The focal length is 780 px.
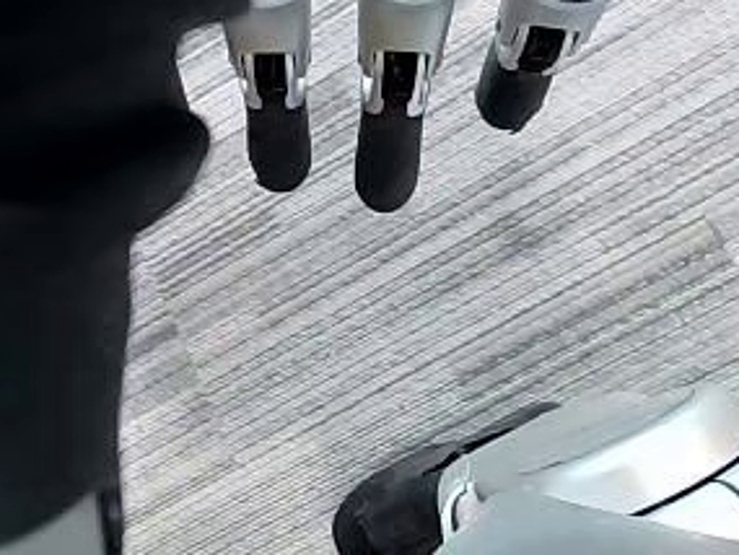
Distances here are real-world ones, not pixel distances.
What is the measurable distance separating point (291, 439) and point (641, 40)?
14.92 inches

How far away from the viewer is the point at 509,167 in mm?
565

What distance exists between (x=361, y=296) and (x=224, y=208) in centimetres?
13.1

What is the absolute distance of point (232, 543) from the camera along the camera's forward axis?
1.899 feet

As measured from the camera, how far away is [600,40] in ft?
1.83

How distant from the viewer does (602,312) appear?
542mm

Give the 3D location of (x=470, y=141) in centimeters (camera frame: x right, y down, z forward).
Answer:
(7.3, -10.0, 57.3)

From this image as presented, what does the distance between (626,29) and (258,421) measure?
38.8cm

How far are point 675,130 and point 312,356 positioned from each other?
11.79 inches

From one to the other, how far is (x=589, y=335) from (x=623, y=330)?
0.02 meters

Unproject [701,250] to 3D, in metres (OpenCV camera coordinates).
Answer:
(0.218, -0.019, 0.532)

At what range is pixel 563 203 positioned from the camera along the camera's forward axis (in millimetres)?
554

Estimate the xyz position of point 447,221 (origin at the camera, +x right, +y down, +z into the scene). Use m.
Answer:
(0.055, -0.041, 0.571)

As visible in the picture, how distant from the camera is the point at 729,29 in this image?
54.2 cm

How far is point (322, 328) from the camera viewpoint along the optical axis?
58.2cm

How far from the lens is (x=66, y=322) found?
0.182ft

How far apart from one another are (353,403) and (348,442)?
27mm

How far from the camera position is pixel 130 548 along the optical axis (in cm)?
59.5
